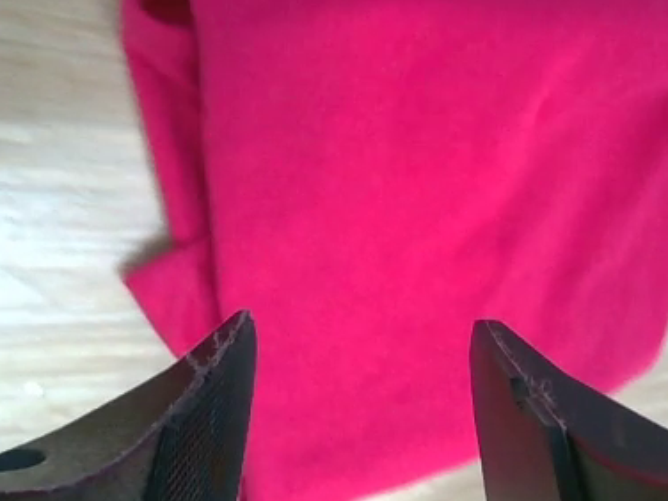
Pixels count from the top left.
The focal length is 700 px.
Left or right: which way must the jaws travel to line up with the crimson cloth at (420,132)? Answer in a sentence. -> For alignment with the crimson cloth at (420,132), the direction of travel is right.
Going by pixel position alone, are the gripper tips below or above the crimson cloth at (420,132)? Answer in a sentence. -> The gripper tips appear below the crimson cloth at (420,132) in the image.
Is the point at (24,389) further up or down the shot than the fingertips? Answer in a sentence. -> The point at (24,389) is further down in the shot.
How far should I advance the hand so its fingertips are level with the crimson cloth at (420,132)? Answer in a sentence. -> The crimson cloth at (420,132) lies ahead of the gripper tips, along the gripper axis, by 9cm.
